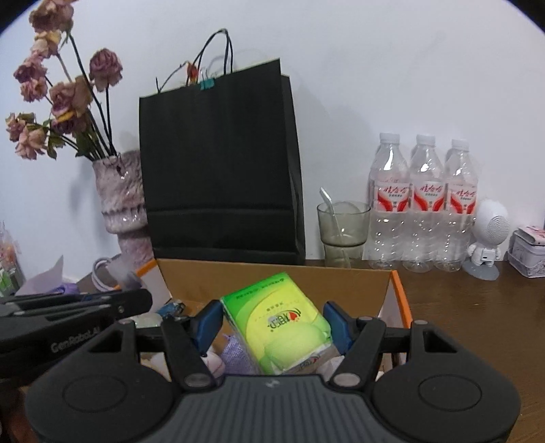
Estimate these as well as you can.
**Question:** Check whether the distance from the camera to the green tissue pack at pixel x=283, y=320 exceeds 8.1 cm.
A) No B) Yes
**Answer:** B) Yes

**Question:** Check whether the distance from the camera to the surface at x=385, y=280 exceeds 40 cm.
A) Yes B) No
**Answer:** B) No

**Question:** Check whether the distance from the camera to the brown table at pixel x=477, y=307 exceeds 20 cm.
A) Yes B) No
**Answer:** A) Yes

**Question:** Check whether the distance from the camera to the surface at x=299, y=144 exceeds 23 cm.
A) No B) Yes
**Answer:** B) Yes

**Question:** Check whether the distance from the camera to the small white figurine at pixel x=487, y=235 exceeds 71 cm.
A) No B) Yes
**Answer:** A) No

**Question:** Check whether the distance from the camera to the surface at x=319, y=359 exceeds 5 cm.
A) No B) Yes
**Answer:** B) Yes

